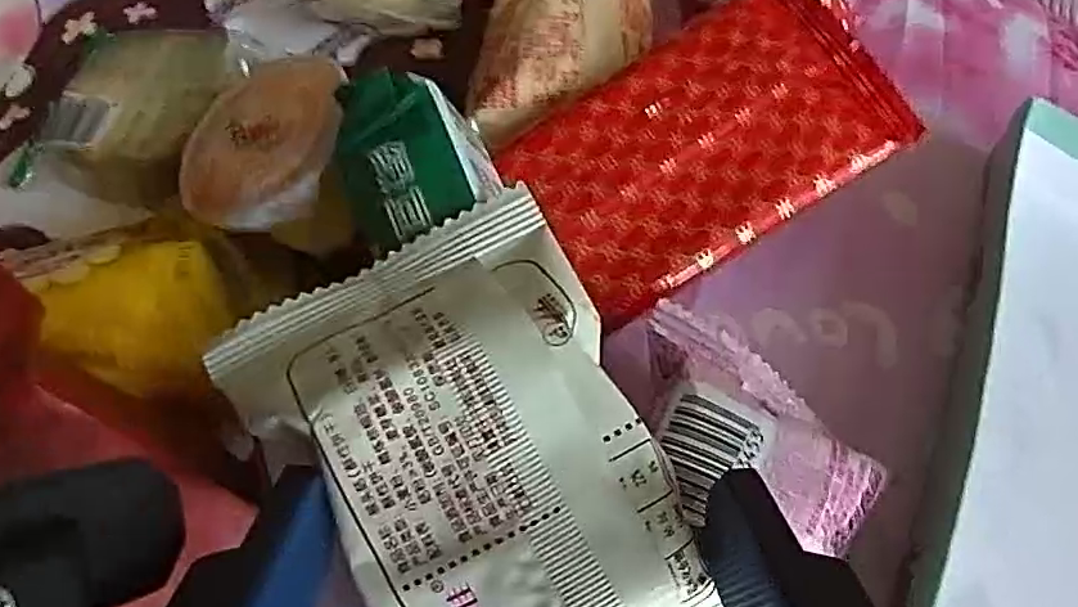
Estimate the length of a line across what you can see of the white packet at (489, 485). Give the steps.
Physical span ≈ 4.9 cm
Opposite edges: (346, 555), (636, 415)
Span in pixels = √((636 − 346)² + (555 − 415)²) = 322 px
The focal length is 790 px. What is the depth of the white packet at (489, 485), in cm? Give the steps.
Distance = focal length × physical span ÷ span in pixels = 790 × 4.9 ÷ 322 = 12.0 cm
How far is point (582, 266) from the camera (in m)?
0.180
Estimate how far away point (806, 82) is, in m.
0.181
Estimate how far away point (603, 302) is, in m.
0.177
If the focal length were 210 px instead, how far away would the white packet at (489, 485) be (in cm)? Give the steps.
Distance = focal length × physical span ÷ span in pixels = 210 × 4.9 ÷ 322 = 3.2 cm
